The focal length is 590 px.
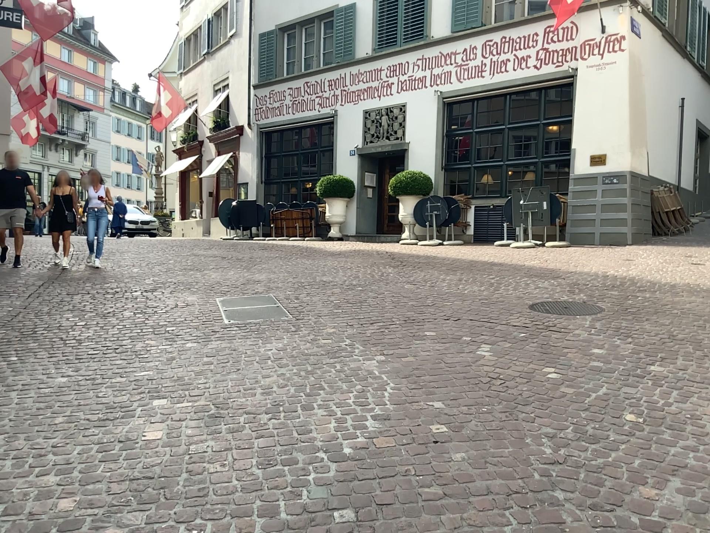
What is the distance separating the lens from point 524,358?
4516 millimetres

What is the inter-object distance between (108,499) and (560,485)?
1.97 metres

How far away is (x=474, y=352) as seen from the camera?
15.4ft

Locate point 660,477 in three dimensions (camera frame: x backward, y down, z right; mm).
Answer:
(-2688, 957, 1414)

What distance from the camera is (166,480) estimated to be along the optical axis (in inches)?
106

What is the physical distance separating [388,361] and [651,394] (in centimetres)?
178

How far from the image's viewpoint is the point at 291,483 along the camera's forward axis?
2.66 m

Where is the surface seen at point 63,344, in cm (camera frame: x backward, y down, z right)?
(-485, 64, -234)

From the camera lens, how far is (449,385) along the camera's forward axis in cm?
392

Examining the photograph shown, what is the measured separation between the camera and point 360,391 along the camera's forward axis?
3812 millimetres

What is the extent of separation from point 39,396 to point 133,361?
0.79 metres

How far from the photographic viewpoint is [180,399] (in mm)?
3680

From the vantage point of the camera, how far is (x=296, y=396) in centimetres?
371

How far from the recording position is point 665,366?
13.7 ft

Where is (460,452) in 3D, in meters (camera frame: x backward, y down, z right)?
(-2.94, 0.92, 0.55)

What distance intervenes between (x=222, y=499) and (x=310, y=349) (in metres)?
2.28

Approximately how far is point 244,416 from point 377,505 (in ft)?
3.92
